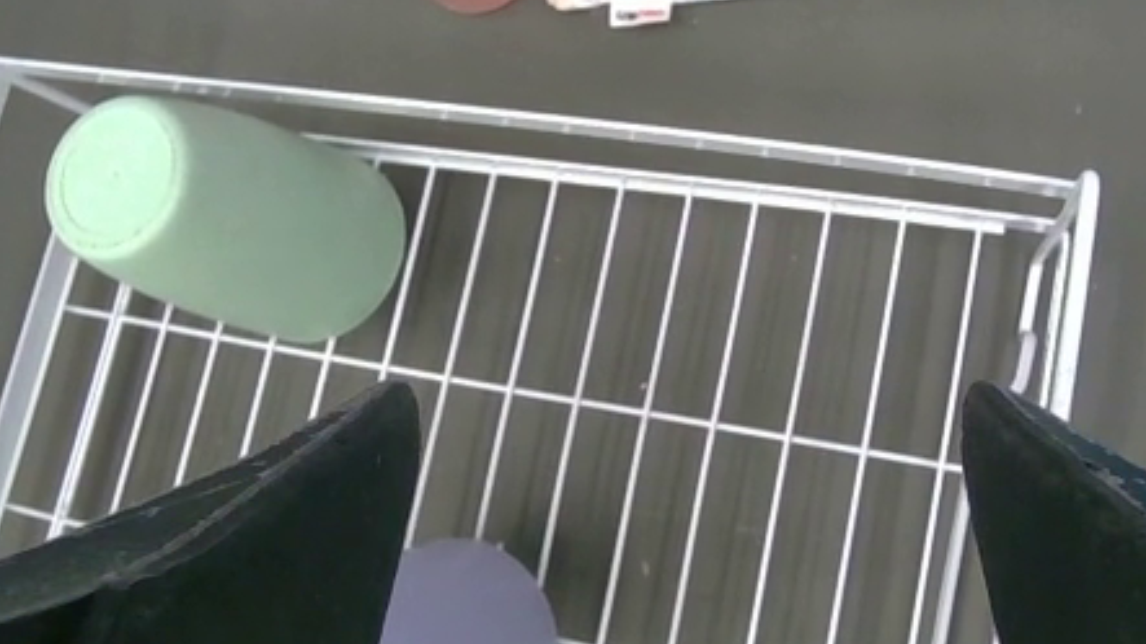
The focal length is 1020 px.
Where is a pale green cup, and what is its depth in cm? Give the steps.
Pixel: (239, 221)
Opposite edges: (56, 154), (394, 278)
Apparent span = √((394 − 56)² + (278 − 154)²) = 360 px
Real span ≈ 12.0 cm
Distance = focal length × real span / apparent span = 1020 × 12.0 / 360 = 34.0 cm
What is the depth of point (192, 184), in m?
0.30
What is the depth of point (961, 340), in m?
0.39
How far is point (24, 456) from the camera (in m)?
0.46
